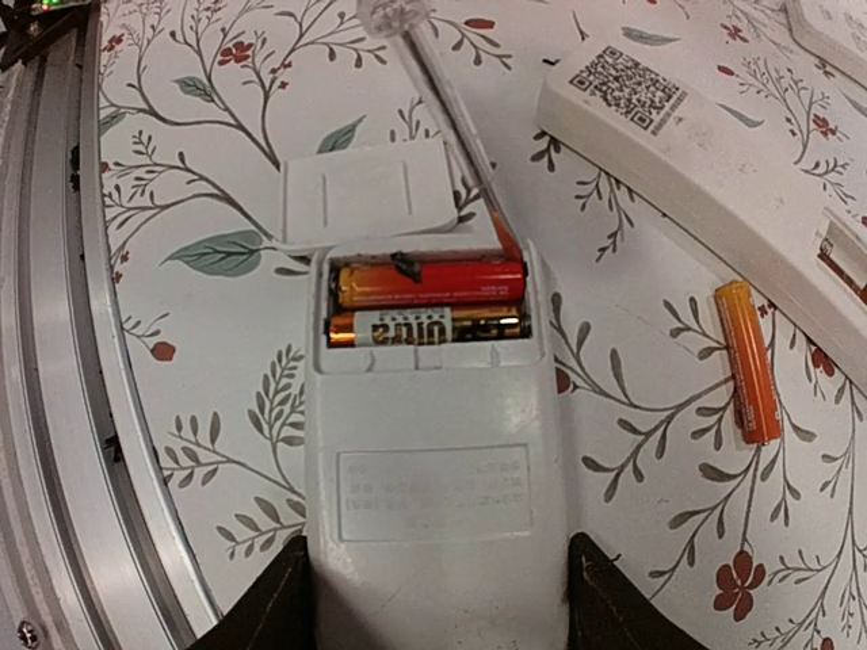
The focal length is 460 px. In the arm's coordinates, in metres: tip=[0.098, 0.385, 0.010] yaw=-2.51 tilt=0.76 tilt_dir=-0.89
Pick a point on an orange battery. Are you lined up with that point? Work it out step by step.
Orange battery: at (751, 369)
Where the gripper would land if lowered straight down: (441, 559)
Offset right in the image ≈ 0.080 m
Offset up in the image ≈ 0.038 m
Image right, in the arm's axes = (cos(yaw), sin(yaw)) = (cos(-2.51), sin(-2.51)) = (-0.807, -0.590)
Image up, in the arm's axes = (-sin(yaw), cos(yaw)) = (0.590, -0.807)
Move = offset right × image right + offset up × image up = 0.080 × (-0.807, -0.590) + 0.038 × (0.590, -0.807) = (-0.042, -0.078) m
Goal = tip + move = (0.098, 0.385) + (-0.042, -0.078) = (0.056, 0.307) m
Length of the move = √((-0.042)² + (-0.078)²) = 0.089 m
Lined up (within 0.02 m)? 0.089 ≥ 0.02, so no
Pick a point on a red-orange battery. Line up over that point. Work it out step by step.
Red-orange battery: at (447, 283)
Where the gripper would land if lowered straight down: (441, 559)
Offset right in the image ≈ 0.003 m
Offset up in the image ≈ 0.060 m
Image right, in the arm's axes = (cos(yaw), sin(yaw)) = (cos(-2.51), sin(-2.51)) = (-0.807, -0.590)
Image up, in the arm's axes = (-sin(yaw), cos(yaw)) = (0.590, -0.807)
Move = offset right × image right + offset up × image up = 0.003 × (-0.807, -0.590) + 0.060 × (0.590, -0.807) = (0.033, -0.050) m
Goal = tip + move = (0.098, 0.385) + (0.033, -0.050) = (0.131, 0.335) m
Length of the move = √(0.033² + (-0.050)²) = 0.060 m
Already lined up (within 0.02 m)? 0.060 ≥ 0.02, so no
